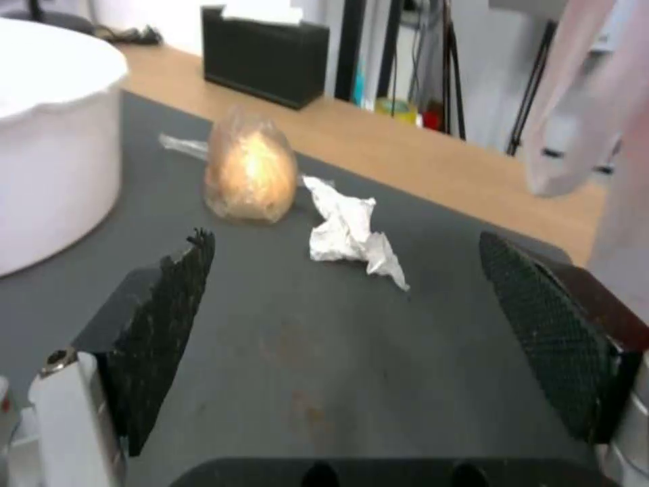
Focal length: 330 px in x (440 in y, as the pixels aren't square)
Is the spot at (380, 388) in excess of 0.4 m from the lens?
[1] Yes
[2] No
2
